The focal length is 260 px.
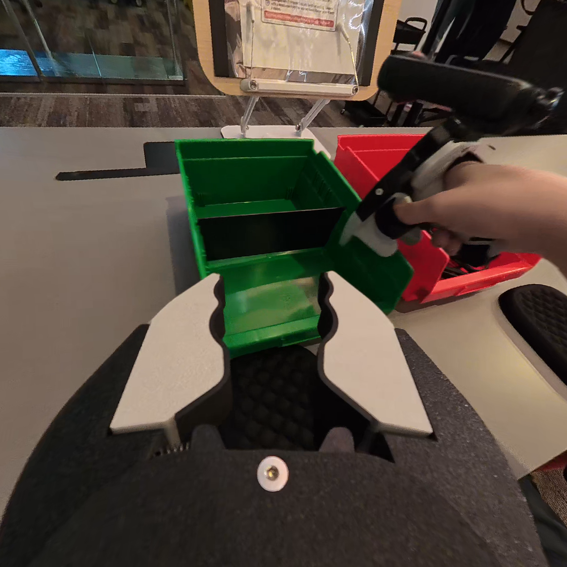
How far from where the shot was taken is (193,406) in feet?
0.207

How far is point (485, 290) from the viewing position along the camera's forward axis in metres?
0.428

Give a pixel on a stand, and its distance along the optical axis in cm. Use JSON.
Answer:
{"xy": [301, 87], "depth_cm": 44.5}

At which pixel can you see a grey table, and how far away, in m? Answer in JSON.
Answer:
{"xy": [68, 251], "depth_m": 0.338}

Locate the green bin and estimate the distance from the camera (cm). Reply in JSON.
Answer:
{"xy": [244, 144], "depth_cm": 38.2}

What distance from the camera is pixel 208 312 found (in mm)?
96

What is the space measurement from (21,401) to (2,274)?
17.1cm

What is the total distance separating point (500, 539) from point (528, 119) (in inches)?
10.10

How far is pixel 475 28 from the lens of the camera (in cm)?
218.4

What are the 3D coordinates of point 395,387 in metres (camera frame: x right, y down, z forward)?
(0.030, 0.029, 0.071)

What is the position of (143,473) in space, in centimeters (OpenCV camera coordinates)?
(-2.7, 3.6, 4.7)

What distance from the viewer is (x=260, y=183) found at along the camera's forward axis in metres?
0.437

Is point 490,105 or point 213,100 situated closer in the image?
point 490,105

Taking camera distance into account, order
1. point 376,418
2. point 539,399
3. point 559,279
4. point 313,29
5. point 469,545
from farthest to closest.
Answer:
point 559,279 > point 313,29 > point 539,399 > point 376,418 > point 469,545

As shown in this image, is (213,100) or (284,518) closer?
(284,518)

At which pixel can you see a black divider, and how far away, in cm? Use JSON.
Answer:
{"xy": [267, 232], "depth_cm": 34.5}

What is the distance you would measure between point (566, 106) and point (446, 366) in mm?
1697

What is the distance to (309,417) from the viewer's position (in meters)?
0.248

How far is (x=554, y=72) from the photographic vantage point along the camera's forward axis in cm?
117.9

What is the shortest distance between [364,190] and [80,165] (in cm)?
48.6

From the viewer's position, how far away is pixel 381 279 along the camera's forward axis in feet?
1.019
